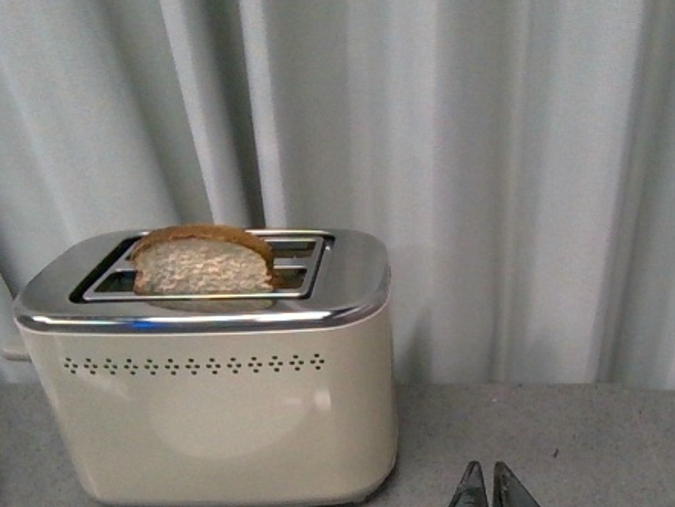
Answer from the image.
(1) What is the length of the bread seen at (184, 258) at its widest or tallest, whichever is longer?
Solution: ~91 mm
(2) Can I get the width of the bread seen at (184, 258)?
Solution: ~45 mm
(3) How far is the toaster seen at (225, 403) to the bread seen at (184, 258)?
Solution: ~99 mm
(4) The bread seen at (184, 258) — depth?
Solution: ~394 mm
